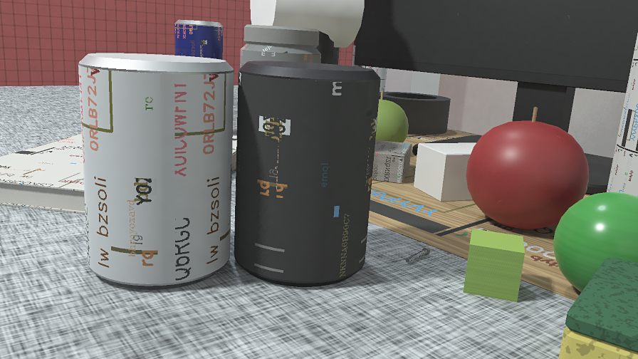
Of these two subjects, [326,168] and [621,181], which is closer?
[326,168]

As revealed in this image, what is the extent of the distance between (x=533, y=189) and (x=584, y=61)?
0.274 meters

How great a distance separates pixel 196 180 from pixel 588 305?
173 millimetres

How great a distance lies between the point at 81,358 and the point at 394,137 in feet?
1.456

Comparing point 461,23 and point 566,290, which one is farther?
point 461,23

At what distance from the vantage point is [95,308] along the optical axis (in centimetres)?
25.1

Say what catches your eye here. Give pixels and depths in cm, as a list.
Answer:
- can (157,167): 25.3 cm
- monitor (510,51): 61.8 cm
- ball (596,235): 26.7 cm
- block (494,265): 28.2 cm

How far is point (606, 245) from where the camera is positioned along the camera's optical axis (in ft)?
0.865

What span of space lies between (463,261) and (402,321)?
91 millimetres

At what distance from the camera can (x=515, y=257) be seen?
0.278 m

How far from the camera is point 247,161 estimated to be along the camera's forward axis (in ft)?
0.912

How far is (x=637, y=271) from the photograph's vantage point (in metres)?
0.231

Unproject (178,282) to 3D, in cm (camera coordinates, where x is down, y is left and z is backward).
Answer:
(5.0, 6.9, -27.1)

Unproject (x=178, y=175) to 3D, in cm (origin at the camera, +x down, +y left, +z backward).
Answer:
(-0.2, 6.5, -25.8)

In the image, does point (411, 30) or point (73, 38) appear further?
point (73, 38)

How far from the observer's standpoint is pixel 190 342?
22.9cm

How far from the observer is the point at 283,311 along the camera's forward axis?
0.259 m

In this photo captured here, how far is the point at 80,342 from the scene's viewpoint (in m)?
0.224
